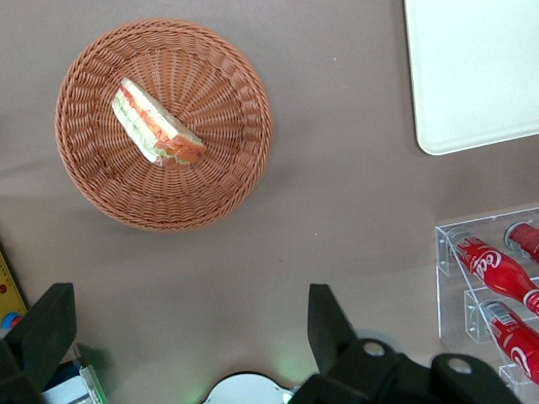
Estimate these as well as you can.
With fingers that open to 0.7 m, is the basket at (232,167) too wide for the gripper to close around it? No
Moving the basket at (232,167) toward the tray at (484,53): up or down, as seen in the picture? up
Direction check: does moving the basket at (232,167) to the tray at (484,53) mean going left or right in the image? right
